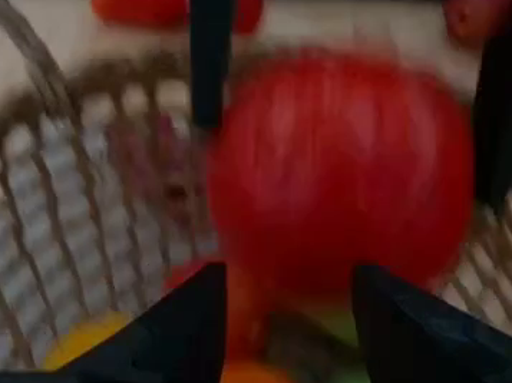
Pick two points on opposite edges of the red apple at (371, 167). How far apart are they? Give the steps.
True span ≈ 7.6 cm
Opposite edges: (210, 196), (473, 150)
Span in the image = √((473 - 210)² + (196 - 150)²) = 267 px
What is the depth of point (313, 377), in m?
0.305
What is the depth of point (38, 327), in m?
0.296
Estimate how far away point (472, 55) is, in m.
0.525
